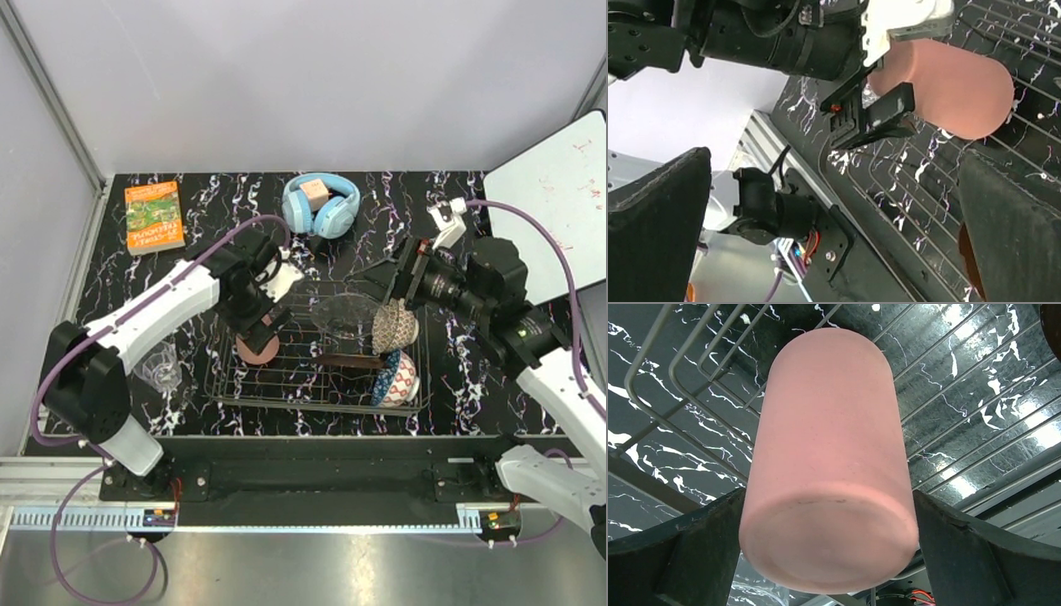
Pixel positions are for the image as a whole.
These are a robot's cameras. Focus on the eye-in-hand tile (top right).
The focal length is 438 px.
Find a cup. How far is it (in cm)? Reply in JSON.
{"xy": [953, 90], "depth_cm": 38.1}
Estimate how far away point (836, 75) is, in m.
0.336
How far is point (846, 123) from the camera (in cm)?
35.5
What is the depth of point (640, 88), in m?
0.771
